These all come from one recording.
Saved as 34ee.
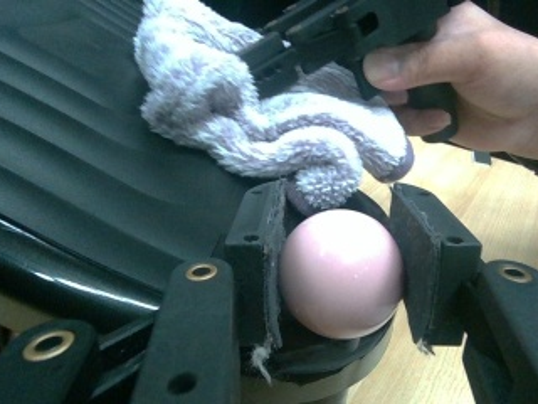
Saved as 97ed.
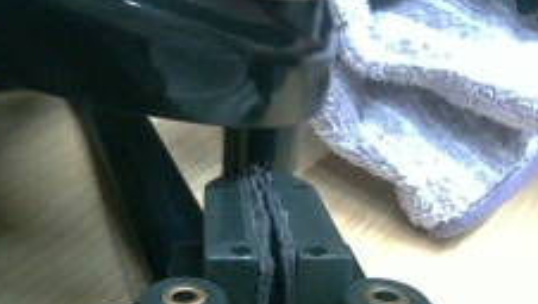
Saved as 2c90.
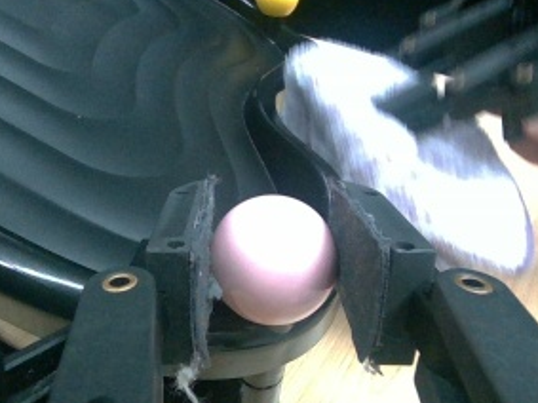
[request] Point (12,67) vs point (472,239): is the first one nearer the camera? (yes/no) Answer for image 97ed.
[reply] Yes
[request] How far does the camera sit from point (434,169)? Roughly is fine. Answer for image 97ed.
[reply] About 21 centimetres.
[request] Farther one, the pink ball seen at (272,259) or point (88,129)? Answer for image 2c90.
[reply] Point (88,129) sits farther back.
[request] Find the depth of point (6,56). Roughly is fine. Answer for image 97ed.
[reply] Roughly 7 centimetres from the viewpoint.
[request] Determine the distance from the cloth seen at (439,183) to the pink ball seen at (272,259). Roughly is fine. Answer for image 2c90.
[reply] That's roughly 11 centimetres.
